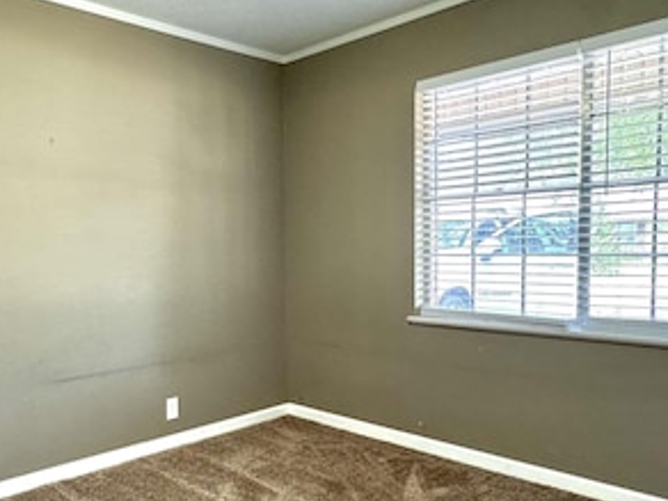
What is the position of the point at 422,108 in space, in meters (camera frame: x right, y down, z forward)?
(0.44, -0.80, 3.63)

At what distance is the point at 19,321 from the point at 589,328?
9.04 feet

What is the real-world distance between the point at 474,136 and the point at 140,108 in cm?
184

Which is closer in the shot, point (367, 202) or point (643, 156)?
point (643, 156)

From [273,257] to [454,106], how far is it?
1474 millimetres

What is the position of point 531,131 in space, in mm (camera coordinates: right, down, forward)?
(921, -577, 3285)

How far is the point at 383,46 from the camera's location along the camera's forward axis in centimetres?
374

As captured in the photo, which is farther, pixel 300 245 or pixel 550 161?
pixel 300 245

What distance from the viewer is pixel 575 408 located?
123 inches

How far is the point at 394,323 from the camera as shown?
3691 millimetres

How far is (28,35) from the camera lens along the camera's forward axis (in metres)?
2.75

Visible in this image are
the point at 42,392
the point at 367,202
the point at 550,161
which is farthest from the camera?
the point at 367,202

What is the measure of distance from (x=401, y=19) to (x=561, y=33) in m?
0.88

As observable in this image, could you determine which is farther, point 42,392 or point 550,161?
point 550,161

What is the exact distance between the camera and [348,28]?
3.76 meters

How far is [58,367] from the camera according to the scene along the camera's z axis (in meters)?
2.82

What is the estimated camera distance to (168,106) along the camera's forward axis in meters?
3.44

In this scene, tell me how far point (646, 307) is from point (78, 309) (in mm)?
2684

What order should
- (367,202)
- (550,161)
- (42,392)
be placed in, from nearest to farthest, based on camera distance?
(42,392) < (550,161) < (367,202)

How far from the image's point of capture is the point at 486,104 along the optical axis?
3.43 m

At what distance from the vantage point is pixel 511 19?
10.9 ft

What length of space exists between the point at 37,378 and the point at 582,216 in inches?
109

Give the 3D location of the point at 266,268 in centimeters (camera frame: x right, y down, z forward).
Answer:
(-50, 13, 408)
